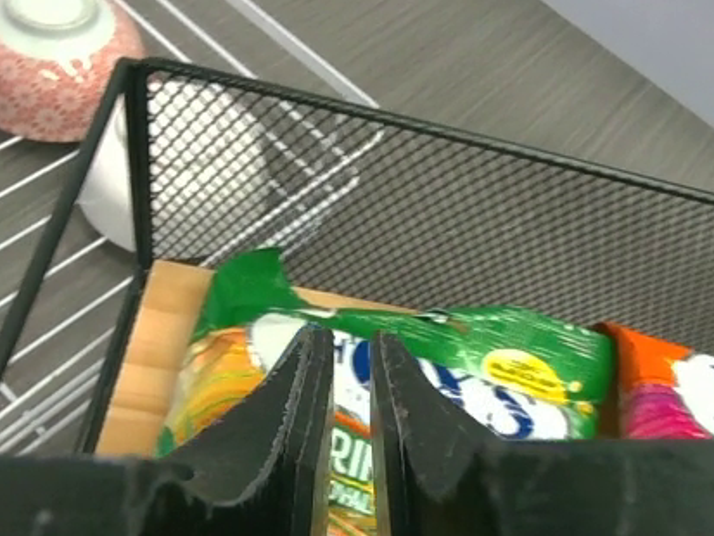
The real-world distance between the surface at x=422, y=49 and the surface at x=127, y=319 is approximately 40.1 cm.
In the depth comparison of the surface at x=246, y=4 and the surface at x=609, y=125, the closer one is the surface at x=246, y=4.
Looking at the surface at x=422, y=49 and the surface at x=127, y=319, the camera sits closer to the surface at x=127, y=319.
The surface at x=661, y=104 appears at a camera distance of 58.0 cm.
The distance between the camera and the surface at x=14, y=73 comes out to 38.0 cm.
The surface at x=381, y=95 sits 51.0 cm from the camera.
